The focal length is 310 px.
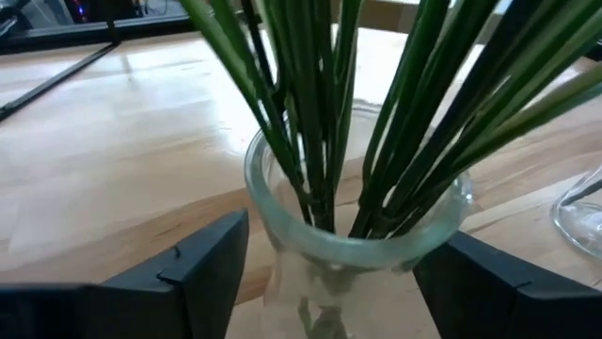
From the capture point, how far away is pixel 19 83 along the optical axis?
1.094ft

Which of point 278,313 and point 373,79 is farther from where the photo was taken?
point 373,79

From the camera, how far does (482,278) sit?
0.239 feet

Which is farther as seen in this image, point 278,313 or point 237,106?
point 237,106

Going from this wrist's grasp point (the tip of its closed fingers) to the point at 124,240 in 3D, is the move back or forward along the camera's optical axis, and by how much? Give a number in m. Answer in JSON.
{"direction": "forward", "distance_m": 0.094}

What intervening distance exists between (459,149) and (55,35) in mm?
530

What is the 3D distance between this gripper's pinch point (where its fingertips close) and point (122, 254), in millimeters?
158

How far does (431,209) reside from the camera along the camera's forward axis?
77mm

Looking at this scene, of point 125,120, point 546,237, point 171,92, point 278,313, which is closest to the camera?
point 278,313

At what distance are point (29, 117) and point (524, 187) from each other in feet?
1.500

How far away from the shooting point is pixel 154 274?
6.1 centimetres

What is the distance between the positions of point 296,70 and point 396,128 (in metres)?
0.025

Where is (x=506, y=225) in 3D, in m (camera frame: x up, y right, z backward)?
(-0.040, 0.152, -0.226)

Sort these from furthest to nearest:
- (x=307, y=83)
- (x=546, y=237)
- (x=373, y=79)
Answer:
(x=373, y=79) → (x=546, y=237) → (x=307, y=83)

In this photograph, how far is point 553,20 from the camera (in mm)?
46

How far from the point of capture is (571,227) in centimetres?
22.6

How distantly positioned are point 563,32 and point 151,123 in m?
0.307

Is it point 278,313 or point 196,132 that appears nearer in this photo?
point 278,313

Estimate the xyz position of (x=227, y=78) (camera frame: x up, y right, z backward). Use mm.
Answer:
(108, -88, -354)

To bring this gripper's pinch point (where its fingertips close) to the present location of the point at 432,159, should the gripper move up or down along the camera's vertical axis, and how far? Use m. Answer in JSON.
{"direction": "up", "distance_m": 0.022}

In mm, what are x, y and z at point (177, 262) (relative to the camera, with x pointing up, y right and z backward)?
(-20, -27, -66)

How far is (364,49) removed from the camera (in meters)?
0.424

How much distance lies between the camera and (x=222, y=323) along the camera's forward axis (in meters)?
0.082

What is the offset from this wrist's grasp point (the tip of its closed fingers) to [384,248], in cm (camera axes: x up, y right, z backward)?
(0.2, 0.8, 4.2)

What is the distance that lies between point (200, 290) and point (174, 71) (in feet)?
1.157

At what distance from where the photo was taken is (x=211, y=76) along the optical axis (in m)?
0.355

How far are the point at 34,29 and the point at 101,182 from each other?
1.092 ft
